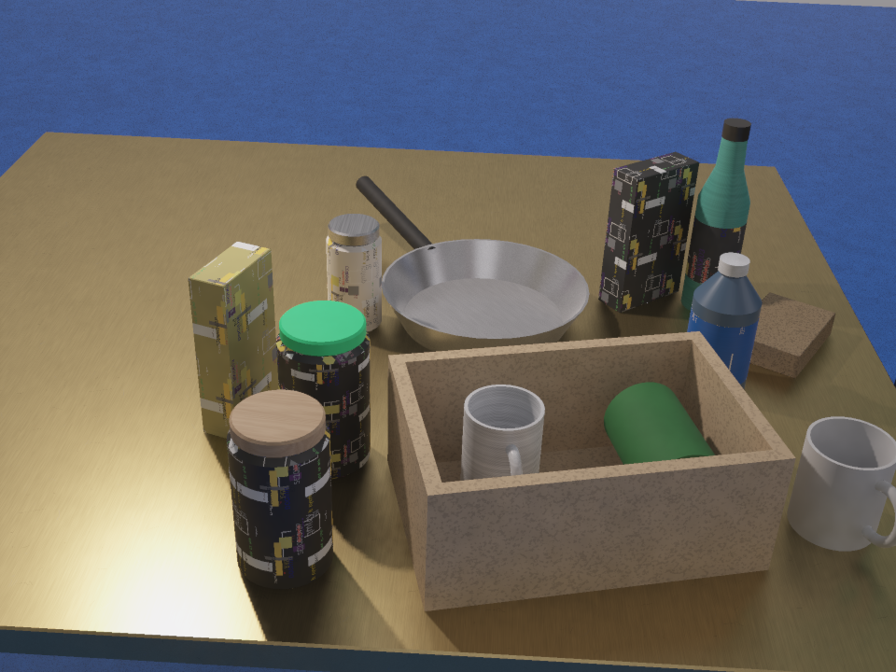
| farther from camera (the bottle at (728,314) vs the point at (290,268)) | The point at (290,268). |
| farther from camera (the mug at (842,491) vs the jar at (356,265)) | The jar. |
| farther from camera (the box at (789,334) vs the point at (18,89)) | The point at (18,89). |
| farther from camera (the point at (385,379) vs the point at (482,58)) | The point at (482,58). |
